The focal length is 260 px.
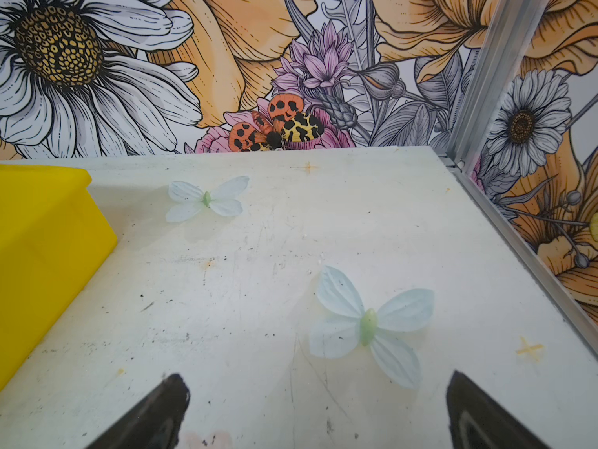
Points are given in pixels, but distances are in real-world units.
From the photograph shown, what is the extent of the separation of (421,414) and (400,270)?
0.364 feet

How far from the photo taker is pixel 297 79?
37.8 cm

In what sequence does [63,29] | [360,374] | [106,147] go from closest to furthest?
[360,374] → [63,29] → [106,147]

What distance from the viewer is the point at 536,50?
11.90 inches

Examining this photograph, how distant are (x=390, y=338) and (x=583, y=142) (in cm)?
28.1

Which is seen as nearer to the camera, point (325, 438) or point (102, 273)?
point (325, 438)

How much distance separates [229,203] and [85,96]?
0.261m

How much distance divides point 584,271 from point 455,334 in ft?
0.622

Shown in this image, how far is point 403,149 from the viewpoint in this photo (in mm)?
406

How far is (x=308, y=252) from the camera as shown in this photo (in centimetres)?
26.5

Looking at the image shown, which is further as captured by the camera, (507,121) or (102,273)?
(507,121)

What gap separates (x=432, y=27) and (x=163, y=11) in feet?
1.103

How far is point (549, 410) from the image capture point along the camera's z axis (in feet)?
0.519

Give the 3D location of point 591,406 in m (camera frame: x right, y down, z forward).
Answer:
(0.195, 0.113, 0.158)

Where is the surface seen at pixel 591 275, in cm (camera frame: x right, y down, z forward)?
(30.2, 4.8, 24.9)

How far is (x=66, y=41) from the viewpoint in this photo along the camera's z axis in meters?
0.352

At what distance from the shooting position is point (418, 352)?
0.620ft

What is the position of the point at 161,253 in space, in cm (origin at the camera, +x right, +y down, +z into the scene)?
(-13.8, 2.8, 27.4)

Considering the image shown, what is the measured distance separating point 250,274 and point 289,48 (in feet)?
0.932

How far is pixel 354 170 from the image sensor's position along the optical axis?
0.367 metres

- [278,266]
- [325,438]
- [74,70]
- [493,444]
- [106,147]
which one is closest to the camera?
[493,444]

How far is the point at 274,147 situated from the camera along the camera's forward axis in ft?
1.442

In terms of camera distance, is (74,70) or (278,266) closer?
(278,266)
